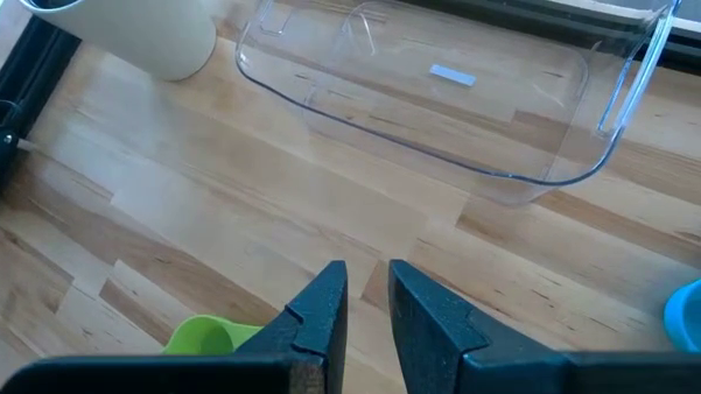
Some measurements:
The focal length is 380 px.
### What's the camera's distance to the light blue cup?
238 mm.

### What would it take, sideways and vertically, for the arm to point at the light blue cup?
Move 208 mm right and 94 mm down.

